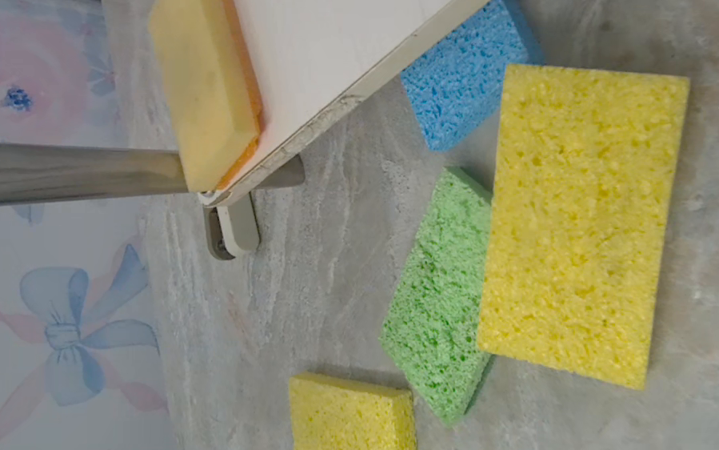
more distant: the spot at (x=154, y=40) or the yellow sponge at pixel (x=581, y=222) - The spot at (x=154, y=40).
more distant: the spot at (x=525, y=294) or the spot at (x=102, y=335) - The spot at (x=102, y=335).
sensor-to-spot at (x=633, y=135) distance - 19.7 centimeters.
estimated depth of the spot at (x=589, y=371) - 21.6 centimeters.
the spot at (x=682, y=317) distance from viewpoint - 20.2 centimeters.
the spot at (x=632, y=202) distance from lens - 19.9 centimeters.
